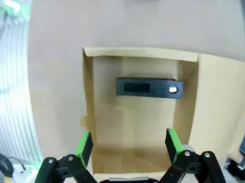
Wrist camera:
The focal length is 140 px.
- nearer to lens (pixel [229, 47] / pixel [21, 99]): pixel [229, 47]
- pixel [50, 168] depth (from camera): 78 millimetres
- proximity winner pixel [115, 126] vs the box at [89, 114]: the box at [89, 114]
